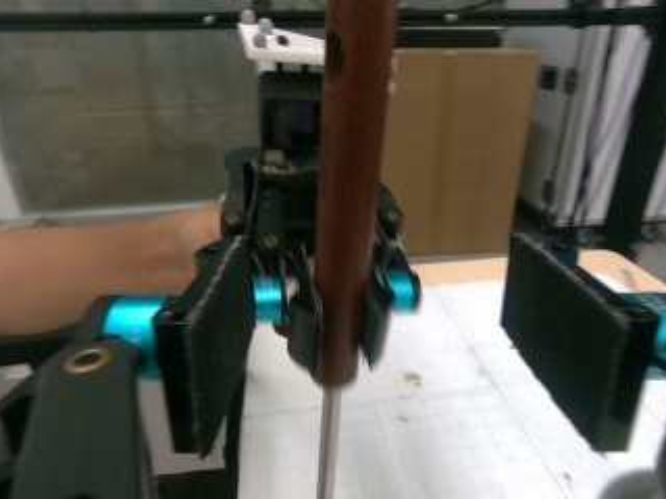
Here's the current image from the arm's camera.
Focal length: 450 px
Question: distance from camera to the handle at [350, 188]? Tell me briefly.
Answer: Its depth is about 128 mm.

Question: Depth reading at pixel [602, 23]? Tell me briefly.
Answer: I'd estimate 1178 mm.

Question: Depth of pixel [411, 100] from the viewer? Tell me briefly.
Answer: 1868 mm.

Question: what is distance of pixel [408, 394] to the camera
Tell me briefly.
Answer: About 444 mm.

